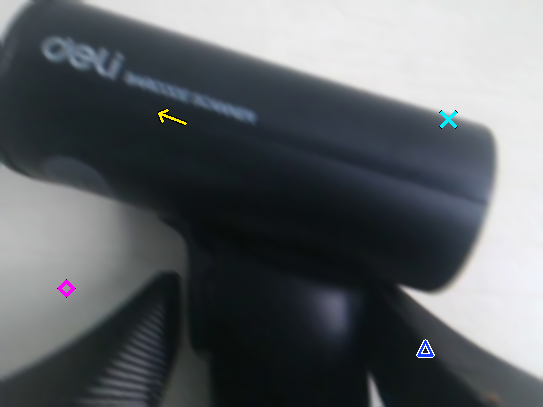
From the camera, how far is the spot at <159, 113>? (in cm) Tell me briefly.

About 8.6 cm from the camera.

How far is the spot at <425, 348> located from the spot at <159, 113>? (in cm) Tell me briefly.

Close to 6.9 cm.

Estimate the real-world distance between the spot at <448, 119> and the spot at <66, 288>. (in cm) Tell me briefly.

It's about 11.8 cm.

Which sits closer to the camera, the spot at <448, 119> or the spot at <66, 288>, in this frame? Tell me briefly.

Looks like the spot at <448, 119>.

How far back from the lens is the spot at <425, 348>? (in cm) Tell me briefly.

Estimated at 8.0 cm.

